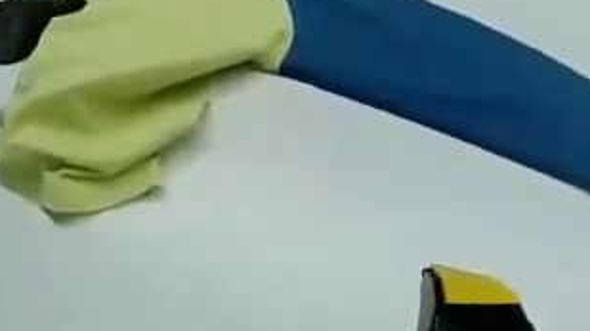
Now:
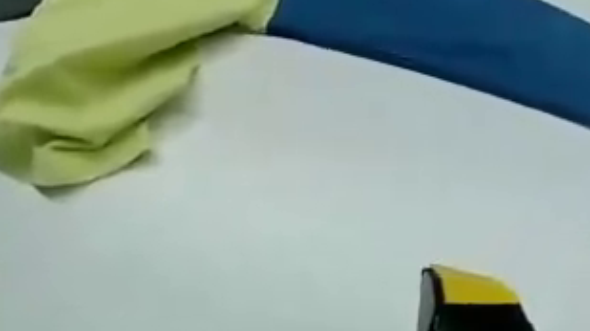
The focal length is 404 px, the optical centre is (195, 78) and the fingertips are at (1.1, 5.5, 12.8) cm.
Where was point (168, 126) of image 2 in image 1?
[178, 161]
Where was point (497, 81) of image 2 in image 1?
[499, 137]
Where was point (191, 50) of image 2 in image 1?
[204, 86]
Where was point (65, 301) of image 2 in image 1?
[71, 325]
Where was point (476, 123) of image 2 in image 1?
[475, 178]
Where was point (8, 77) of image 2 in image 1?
[20, 97]
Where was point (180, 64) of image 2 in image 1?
[191, 98]
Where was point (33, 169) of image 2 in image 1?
[42, 192]
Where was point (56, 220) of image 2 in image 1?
[63, 246]
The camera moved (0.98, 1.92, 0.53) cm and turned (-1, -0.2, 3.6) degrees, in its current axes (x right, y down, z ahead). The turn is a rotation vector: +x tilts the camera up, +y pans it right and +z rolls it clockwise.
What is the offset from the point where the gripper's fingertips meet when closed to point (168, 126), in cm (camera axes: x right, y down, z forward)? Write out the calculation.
In image 1: (178, 161)
Lens distortion: small
With the camera's turn undone = (178, 161) rotated by (1, 0.2, -3.6) degrees = (184, 155)
Shift in y = 155 - 126 = 29 px
Pixels from centre = 155 - 78 = 77 px
Depth = (focal length · move down - pixels from centre · move ahead) / shift = (404 · 1.92 - 77 · 0.53) / 29 = (775.68 - 40.81) / 29 = 734.87 / 29 = 25.3 cm
Right of the camera = (x - centre x) · depth / focal length = (168 - 195) · 25.3 / 404 = -1.7 cm
Down from the camera = (y - centre y) · depth / focal length = (126 - 78) · 25.3 / 404 = 3.0 cm
Offset = (right, down, depth) - fingertips = (-1.7, 3.0, 25.3) - (1.1, 5.5, 12.8) = (-2.8, -2.5, 12.5) cm
Would the fingertips close on that exact spot? no
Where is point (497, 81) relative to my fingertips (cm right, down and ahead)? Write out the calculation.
In image 1: (499, 137)
Lens distortion: too large to triangulate
Depth ≈ 18.3 cm
Right of the camera ≈ 17.1 cm
Down from the camera ≈ 0.1 cm
Offset = (right, down, depth) - fingertips = (17.1, 0.1, 18.3) - (1.1, 5.5, 12.8) = (16.0, -5.4, 5.5) cm
Would the fingertips close on that exact spot? no
